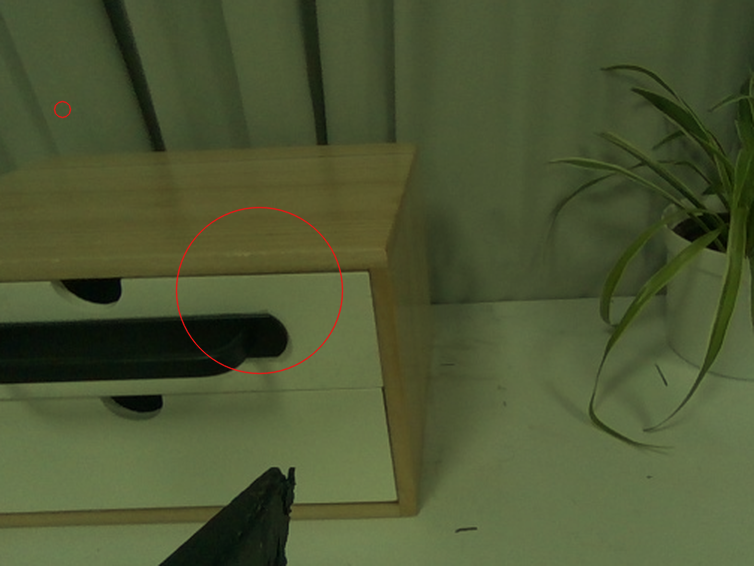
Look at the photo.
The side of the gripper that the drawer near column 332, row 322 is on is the left.
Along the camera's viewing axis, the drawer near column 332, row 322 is 13.7 in out.
